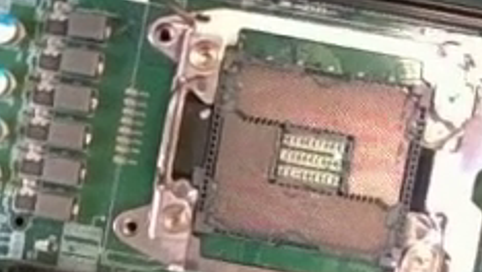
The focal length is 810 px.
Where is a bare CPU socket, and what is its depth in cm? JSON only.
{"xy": [310, 172], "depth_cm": 23.1}
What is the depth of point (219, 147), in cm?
23.0
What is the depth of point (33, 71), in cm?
23.4
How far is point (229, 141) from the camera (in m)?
0.23
